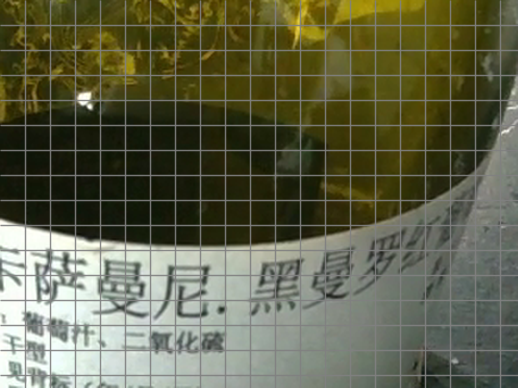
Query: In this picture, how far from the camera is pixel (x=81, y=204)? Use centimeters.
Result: approx. 5.9 centimeters
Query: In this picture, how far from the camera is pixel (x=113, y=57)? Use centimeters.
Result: approx. 5.8 centimeters
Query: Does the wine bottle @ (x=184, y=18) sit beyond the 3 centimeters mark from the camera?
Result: yes
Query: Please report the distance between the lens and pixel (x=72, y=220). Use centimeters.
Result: approx. 5.9 centimeters
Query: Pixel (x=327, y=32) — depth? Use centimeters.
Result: approx. 6.1 centimeters
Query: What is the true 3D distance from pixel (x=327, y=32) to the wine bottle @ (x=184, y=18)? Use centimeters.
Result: approx. 1.1 centimeters
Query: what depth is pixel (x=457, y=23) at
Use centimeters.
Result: approx. 6.6 centimeters
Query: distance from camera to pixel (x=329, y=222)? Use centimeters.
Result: approx. 6.3 centimeters
